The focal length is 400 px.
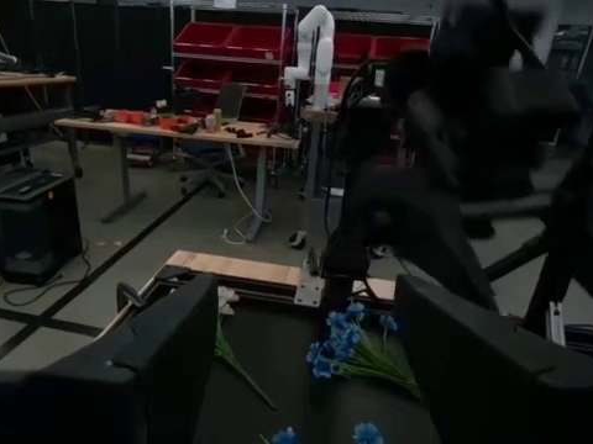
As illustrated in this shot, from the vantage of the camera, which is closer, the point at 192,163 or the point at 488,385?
the point at 488,385

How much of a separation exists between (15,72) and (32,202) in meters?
2.46

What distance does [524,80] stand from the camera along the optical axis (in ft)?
0.81

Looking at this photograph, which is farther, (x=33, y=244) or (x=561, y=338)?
(x=33, y=244)

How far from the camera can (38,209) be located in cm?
220.4

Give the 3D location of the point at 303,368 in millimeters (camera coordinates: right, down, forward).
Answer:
(10, 240, 656)

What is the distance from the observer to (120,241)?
9.575 ft

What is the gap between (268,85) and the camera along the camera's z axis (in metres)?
4.16

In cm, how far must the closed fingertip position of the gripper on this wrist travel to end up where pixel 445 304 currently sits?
3.6

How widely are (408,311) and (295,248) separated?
290.7 centimetres

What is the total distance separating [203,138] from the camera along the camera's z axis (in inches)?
111.47

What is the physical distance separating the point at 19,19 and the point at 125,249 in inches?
146.87

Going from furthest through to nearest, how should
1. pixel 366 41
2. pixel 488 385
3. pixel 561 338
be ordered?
pixel 366 41 > pixel 561 338 > pixel 488 385

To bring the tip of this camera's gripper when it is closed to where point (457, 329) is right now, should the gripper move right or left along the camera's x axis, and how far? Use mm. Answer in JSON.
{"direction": "right", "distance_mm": 27}

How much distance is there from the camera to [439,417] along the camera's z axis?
86 millimetres

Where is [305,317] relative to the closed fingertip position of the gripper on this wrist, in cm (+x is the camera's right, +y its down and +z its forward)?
(1.3, 16.7, 67.4)

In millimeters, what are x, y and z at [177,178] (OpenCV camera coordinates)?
(-1349, -495, 4449)

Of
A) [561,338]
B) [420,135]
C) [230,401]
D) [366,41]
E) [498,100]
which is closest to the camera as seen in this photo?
[498,100]

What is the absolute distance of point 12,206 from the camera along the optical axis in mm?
2124

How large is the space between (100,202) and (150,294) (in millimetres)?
3154

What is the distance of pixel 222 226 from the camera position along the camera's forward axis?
3305 millimetres

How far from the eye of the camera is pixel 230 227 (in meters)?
3.29

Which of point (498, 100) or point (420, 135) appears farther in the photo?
point (420, 135)

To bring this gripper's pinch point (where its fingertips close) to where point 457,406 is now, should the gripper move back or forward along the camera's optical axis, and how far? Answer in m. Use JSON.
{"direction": "back", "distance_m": 0.031}

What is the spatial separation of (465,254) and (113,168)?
4.87 m

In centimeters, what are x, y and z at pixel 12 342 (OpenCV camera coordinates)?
(-136.7, 58.0, 183.2)

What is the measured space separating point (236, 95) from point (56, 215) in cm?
179.2
